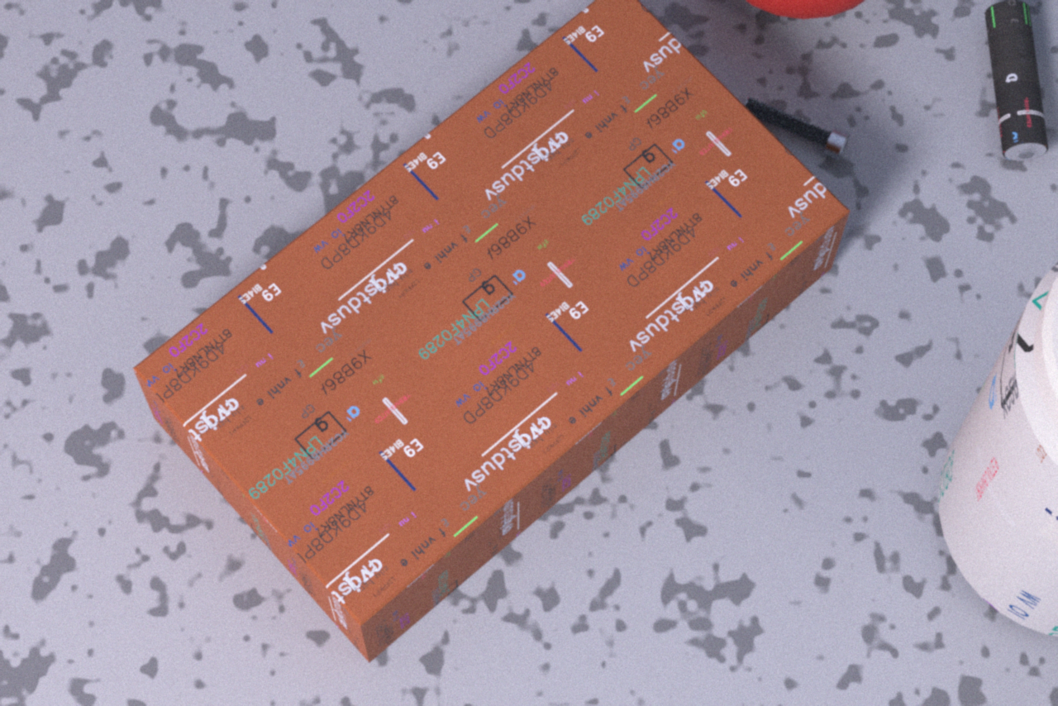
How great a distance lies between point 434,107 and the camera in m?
0.799

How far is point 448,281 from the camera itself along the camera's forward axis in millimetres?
729

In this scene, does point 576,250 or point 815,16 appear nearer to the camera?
point 576,250

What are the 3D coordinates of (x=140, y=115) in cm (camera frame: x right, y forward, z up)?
(-12.3, 79.8, 7.5)

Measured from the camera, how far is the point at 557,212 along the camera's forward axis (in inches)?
28.98

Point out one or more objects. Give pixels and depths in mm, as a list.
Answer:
- battery (1016, 80): 788 mm

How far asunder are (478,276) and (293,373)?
0.198ft

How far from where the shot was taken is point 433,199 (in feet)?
2.419

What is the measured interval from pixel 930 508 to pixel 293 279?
0.203 meters

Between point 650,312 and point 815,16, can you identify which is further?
point 815,16

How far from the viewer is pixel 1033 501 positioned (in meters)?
0.656

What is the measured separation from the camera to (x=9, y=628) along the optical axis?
2.432ft

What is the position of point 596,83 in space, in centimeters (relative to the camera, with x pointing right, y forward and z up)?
(2.0, 75.0, 8.1)

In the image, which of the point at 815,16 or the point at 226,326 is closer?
the point at 226,326

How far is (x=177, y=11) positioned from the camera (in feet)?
2.659

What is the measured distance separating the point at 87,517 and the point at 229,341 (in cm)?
7.7

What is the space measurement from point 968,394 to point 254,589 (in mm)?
224

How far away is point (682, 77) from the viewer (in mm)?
751
